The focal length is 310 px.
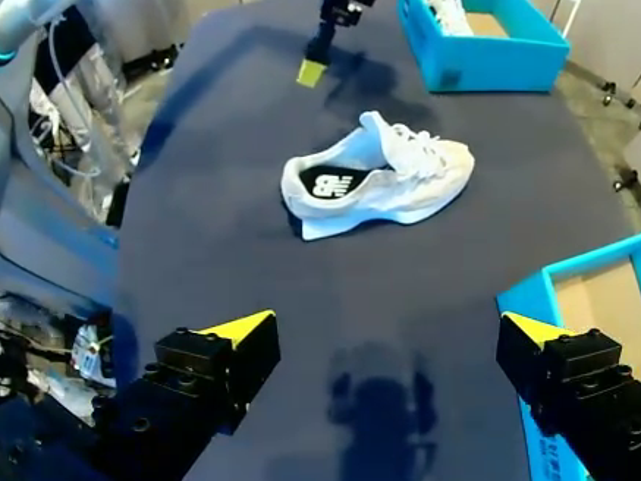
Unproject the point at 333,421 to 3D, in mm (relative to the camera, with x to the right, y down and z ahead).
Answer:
(5, 243, 365)

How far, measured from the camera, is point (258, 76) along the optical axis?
621 millimetres

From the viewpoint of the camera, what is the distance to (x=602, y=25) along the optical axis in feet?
3.152

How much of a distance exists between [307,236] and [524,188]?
368 millimetres

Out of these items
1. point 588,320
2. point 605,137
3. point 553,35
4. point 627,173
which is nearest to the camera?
point 588,320

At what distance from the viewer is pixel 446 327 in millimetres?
383

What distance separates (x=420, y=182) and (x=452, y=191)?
0.182ft

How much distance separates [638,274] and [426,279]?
40.1cm

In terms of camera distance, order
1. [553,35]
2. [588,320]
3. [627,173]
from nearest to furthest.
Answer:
1. [588,320]
2. [553,35]
3. [627,173]

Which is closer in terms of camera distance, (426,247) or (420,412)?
(420,412)

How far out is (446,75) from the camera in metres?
0.486

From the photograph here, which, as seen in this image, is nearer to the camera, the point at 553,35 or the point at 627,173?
the point at 553,35

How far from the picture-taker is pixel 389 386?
37.0 cm

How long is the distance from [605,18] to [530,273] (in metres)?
2.073

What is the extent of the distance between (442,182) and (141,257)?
0.523m

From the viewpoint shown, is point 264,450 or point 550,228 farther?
point 550,228

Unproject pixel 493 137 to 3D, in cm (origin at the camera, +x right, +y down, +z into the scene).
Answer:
(31.1, -18.7, 47.6)

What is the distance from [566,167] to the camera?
428 mm

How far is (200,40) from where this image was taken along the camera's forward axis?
2.445 ft

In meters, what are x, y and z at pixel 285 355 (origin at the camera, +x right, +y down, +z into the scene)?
(-0.054, 0.158, 0.407)

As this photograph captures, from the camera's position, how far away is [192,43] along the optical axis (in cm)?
74.7

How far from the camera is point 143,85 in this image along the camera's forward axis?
6.568 feet

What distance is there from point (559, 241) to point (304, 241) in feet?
1.343
